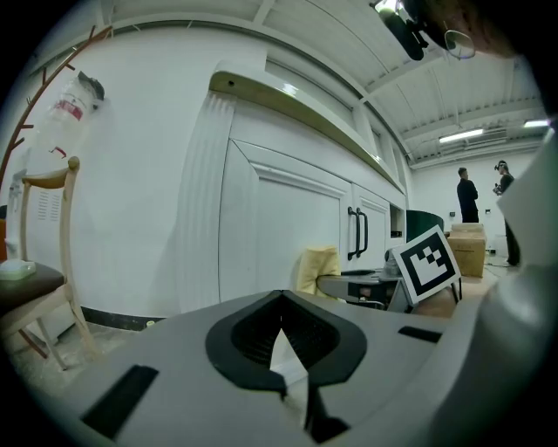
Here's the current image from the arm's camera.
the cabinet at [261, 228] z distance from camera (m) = 0.184
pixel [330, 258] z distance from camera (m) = 0.201
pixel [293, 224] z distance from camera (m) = 0.212
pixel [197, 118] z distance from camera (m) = 0.137
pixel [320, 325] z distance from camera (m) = 0.062
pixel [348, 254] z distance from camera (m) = 0.281
